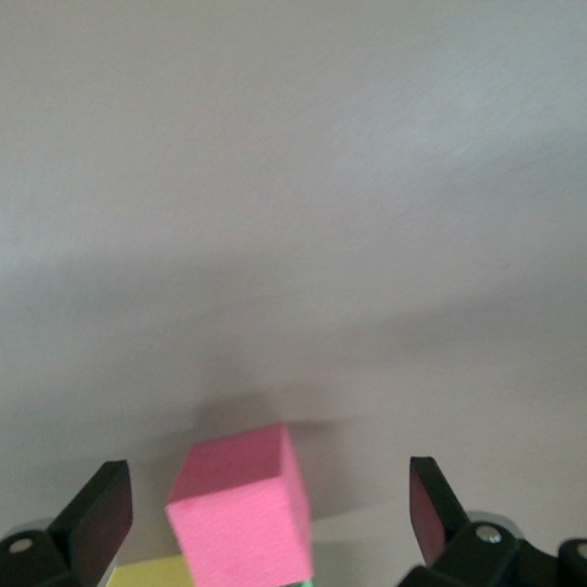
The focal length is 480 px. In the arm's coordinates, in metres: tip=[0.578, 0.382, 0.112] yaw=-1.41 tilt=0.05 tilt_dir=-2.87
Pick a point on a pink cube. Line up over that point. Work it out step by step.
Pink cube: pixel (239, 514)
Where the gripper would land: (280, 365)
Gap right in the image ≈ -0.019 m
Gap up in the image ≈ -0.052 m
Image right, in the arm's axes = (cos(yaw), sin(yaw)) = (cos(-1.41), sin(-1.41)) = (0.160, -0.987)
Image up, in the arm's axes = (-sin(yaw), cos(yaw)) = (0.987, 0.160)
Move = gap right · image right + gap up · image up = -0.019 · (0.160, -0.987) + (-0.052) · (0.987, 0.160) = (-0.054, 0.010) m
New position = tip + move = (0.578, 0.382) + (-0.054, 0.010) = (0.524, 0.392) m
Length of the move = √((-0.054)² + 0.010²) = 0.055 m
Lined up before the move (within 0.02 m)? 0.055 ≥ 0.02, so no
